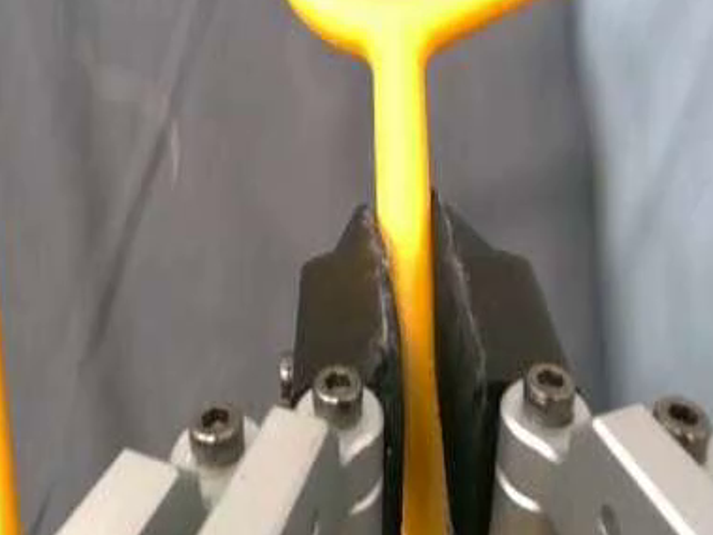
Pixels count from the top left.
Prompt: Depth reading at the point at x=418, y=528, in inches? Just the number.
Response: 4.6

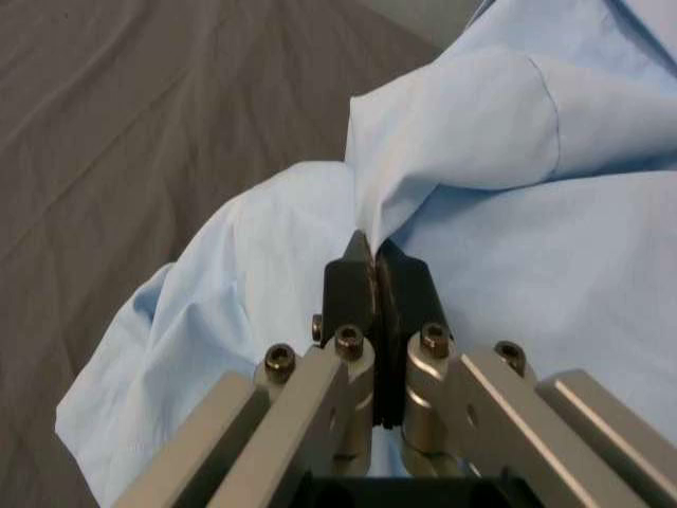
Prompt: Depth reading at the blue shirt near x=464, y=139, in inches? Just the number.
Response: 5.3

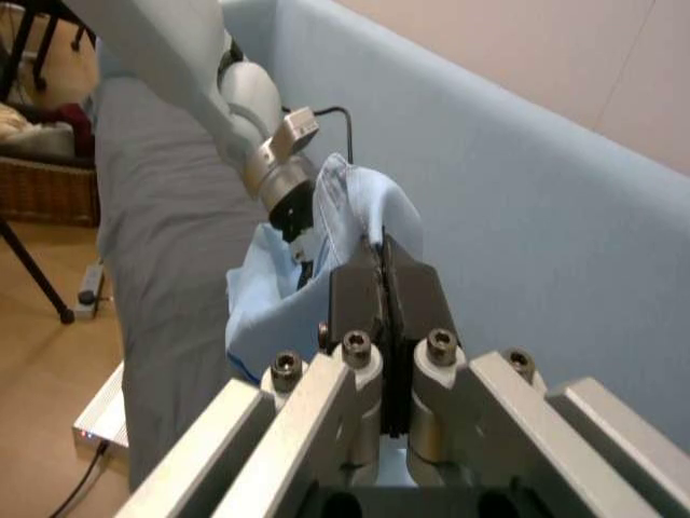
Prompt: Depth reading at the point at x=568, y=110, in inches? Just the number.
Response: 27.6

